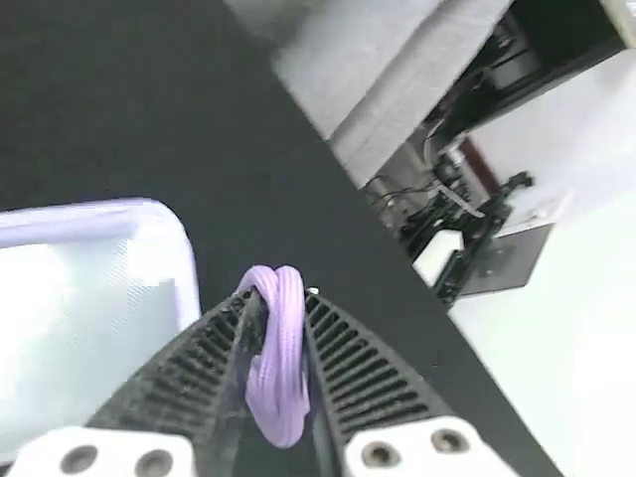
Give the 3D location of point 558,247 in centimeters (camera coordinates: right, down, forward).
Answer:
(60.6, 3.5, 111.2)

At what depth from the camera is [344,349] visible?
10.1cm

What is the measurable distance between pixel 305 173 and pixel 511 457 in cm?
32.1

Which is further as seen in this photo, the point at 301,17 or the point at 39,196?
the point at 301,17

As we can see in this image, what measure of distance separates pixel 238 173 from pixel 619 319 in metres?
0.788

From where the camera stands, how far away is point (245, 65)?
15.01 inches

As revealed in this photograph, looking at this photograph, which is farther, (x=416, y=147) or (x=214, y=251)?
(x=416, y=147)

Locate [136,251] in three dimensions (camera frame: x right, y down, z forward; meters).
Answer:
(-0.111, 0.012, 0.286)

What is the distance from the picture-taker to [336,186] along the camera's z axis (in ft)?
1.308

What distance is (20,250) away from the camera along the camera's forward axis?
0.850 ft

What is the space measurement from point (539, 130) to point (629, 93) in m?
0.253

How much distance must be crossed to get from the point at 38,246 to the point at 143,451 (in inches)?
9.24

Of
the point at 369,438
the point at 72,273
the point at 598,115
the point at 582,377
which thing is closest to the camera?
the point at 369,438

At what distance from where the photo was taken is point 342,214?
1.295ft

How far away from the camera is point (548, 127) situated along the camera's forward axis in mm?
1368

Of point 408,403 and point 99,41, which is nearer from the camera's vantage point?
point 408,403

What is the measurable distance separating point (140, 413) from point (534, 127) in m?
1.541

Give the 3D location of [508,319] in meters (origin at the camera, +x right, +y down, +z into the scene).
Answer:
(0.434, 0.190, 1.002)

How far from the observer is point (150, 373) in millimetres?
91

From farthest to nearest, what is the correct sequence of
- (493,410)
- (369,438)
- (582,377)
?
(582,377) > (493,410) > (369,438)

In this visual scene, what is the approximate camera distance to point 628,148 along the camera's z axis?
123.0cm

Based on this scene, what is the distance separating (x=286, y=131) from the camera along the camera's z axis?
386 mm

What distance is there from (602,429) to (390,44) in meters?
0.628
